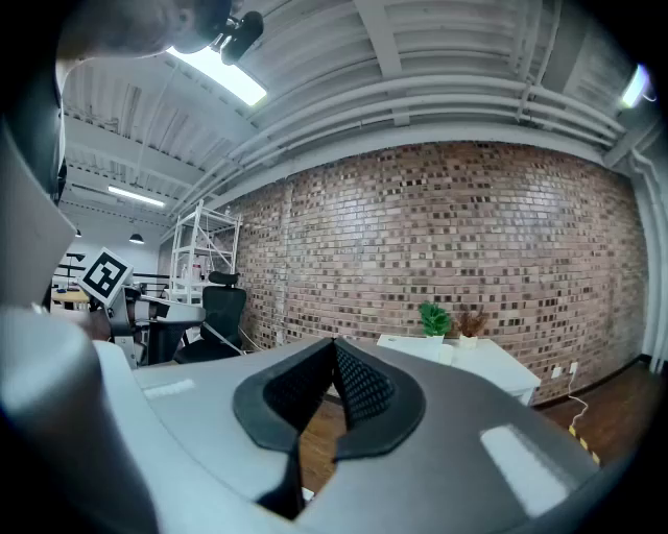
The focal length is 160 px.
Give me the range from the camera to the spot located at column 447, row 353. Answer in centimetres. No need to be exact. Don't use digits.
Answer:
sixty-four centimetres
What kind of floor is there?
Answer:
The floor is brown and looks like wood.
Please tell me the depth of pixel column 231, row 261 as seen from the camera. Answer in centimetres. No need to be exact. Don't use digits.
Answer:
one hundred eighty-nine centimetres
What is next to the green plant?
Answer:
A brownish potted plant is next to the green plant.
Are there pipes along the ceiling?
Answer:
Yes, white pipes run along the ceiling.
